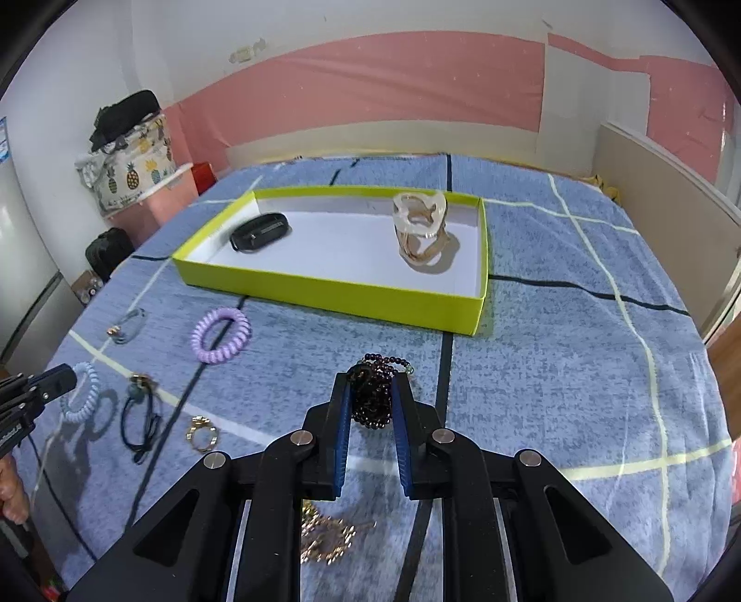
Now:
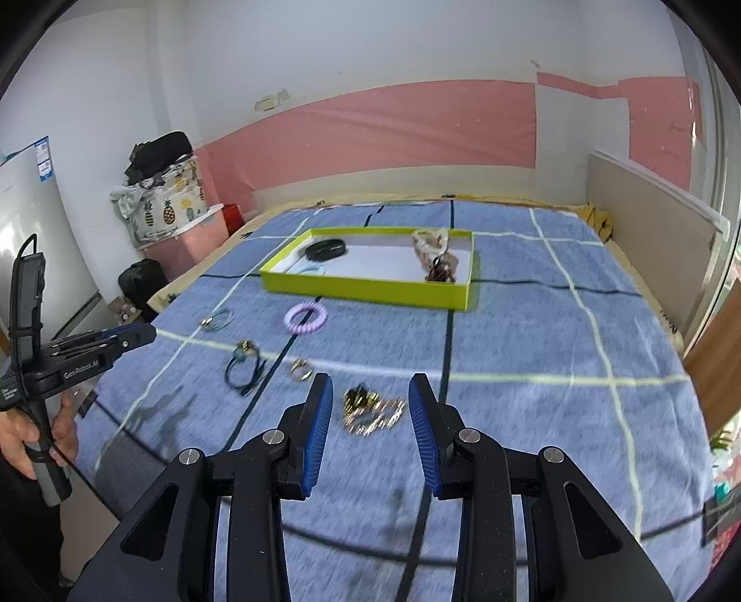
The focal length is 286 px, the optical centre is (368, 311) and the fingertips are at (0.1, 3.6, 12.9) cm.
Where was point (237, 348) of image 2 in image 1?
[131, 383]
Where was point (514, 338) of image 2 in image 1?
[548, 394]
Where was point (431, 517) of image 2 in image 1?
out of view
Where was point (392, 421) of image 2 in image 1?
[333, 555]
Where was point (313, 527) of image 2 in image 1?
out of view
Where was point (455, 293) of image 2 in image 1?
[457, 306]
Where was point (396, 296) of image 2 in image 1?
[356, 306]
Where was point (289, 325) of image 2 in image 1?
[197, 346]
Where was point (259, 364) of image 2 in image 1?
[152, 413]
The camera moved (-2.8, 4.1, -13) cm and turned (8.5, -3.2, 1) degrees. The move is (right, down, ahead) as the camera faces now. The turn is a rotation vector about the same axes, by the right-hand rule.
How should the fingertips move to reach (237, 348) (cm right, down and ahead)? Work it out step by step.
In image 1: (131, 383)
Lens distortion: too large to triangulate
Depth by eye ≈ 28.4 cm
Right of the camera ≈ -14.2 cm
Down from the camera ≈ 4.0 cm
From the fingertips = (right, down, depth) - fingertips = (-14.2, 4.0, 28.4) - (0.1, 3.6, 12.9) = (-14.3, 0.4, 15.5) cm
Between the fingers? no
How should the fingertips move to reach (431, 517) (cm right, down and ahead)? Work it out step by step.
In image 1: out of view, so can't triangulate
Depth by eye ≈ 14.3 cm
Right of the camera ≈ 4.0 cm
Down from the camera ≈ 13.1 cm
From the fingertips = (right, down, depth) - fingertips = (4.0, 13.1, 14.3) - (0.1, 3.6, 12.9) = (3.9, 9.5, 1.4) cm
Between the fingers? no
